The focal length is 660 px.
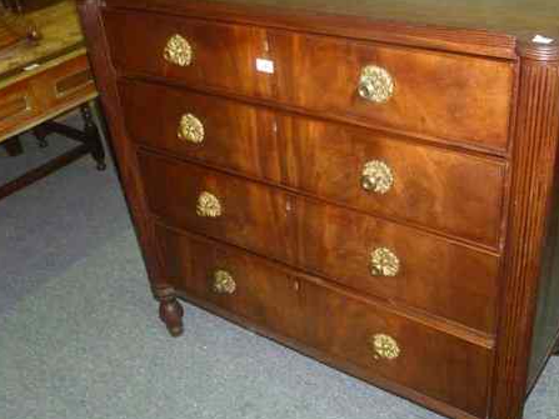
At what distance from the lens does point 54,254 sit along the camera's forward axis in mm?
2927

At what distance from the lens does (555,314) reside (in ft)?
5.81

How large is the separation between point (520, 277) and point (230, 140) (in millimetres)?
809

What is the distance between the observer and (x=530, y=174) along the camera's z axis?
1254 millimetres

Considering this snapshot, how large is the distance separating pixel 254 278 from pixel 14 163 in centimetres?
219

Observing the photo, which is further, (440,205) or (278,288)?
(278,288)

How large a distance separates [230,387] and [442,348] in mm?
806

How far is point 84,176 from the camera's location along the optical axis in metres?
3.49

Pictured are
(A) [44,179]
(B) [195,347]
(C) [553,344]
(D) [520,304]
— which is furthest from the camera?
(A) [44,179]

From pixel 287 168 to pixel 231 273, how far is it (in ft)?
1.67

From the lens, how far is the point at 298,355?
2.25m

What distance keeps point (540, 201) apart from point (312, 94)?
0.55m

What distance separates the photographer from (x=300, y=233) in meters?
1.77

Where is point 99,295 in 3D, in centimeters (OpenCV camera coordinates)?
(-70, 34, 266)

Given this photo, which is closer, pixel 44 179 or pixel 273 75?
pixel 273 75

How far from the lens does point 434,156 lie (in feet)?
4.51

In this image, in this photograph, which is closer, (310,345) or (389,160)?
(389,160)

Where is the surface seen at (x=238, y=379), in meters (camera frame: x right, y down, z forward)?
(-0.13, 0.56, 2.19)

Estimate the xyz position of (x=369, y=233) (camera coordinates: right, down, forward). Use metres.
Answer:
(0.22, 0.06, 1.61)

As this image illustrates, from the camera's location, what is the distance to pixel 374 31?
1.30 metres

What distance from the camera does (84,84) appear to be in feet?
7.98

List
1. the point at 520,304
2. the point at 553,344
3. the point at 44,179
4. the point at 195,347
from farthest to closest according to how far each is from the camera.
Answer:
the point at 44,179 → the point at 195,347 → the point at 553,344 → the point at 520,304

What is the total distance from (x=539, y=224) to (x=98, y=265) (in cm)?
200
